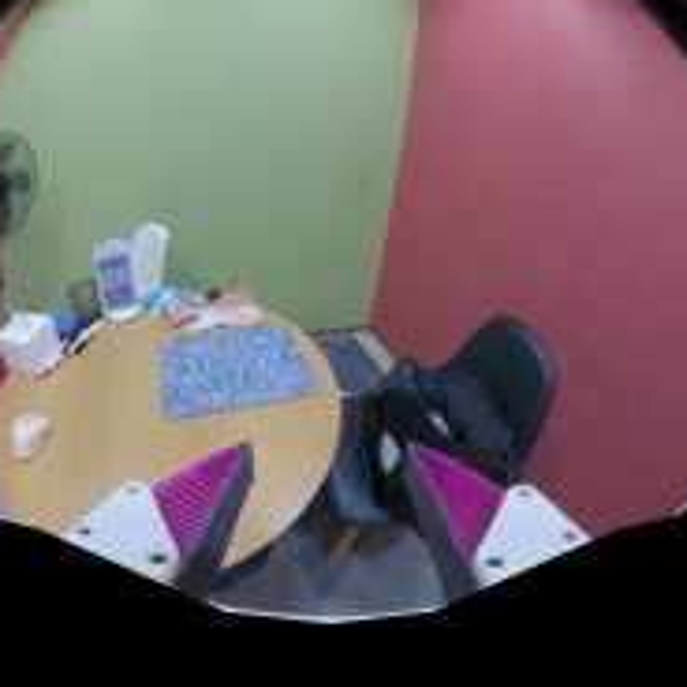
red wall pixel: <565, 173>
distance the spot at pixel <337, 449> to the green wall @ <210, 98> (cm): 148
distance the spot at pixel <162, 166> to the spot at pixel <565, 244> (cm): 168
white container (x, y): <128, 274>
